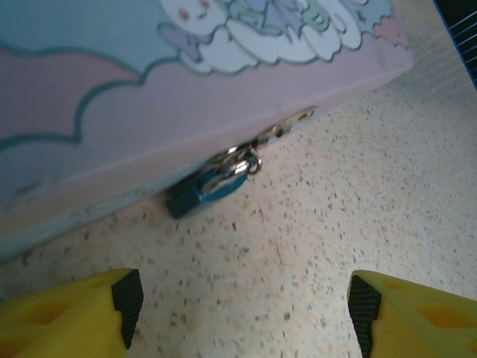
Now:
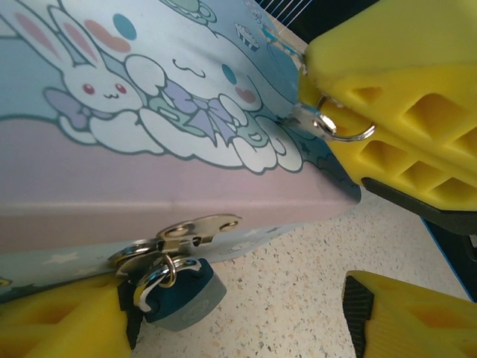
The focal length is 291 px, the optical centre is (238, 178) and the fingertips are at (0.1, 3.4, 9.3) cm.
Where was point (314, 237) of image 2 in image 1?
[356, 106]
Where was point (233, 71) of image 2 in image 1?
out of view
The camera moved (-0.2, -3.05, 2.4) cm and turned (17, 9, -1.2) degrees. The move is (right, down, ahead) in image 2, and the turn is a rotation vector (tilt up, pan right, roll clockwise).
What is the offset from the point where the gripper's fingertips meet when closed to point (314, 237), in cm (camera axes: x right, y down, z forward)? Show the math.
Same point in image 1: (356, 106)
Lens distortion: small
Without the rotation = (356, 106) rotated by (-17, -9, 1.2) degrees = (304, 197)
Parallax in y = 197 - 237 = -40 px
Pixels from centre = 197 - 178 = 19 px
Depth = (focal length * move down - pixels from centre * move ahead) / parallax = (291 * (-3.05) - 19 * 2.4) / (-40) = (-887.55 - 45.6) / (-40) = -933.15 / (-40) = 23.3 cm
Right of the camera = (x - centre x) * depth / focal length = (314 - 238) * 23.3 / 291 = 6.1 cm
Down from the camera = (y - centre y) * depth / focal length = (237 - 178) * 23.3 / 291 = 4.7 cm
From the fingertips = (right, down, depth) - fingertips = (6.1, 4.7, 23.3) - (0.1, 3.4, 9.3) = (6.0, 1.3, 14.0) cm
Is that point where the fingertips would close? no
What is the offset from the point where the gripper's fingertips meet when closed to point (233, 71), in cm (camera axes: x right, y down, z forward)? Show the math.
Same point in image 1: out of view, so can't triangulate
Estimated depth: about 9.3 cm
Right of the camera = (x - centre x) * depth / focal length = (233 - 238) * 9.3 / 291 = -0.2 cm
Down from the camera = (y - centre y) * depth / focal length = (71 - 178) * 9.3 / 291 = -3.4 cm
From the fingertips = (right, down, depth) - fingertips = (-0.2, -3.4, 9.3) - (0.1, 3.4, 9.3) = (-0.3, -6.8, 0.0) cm
Is that point where the fingertips would close? no
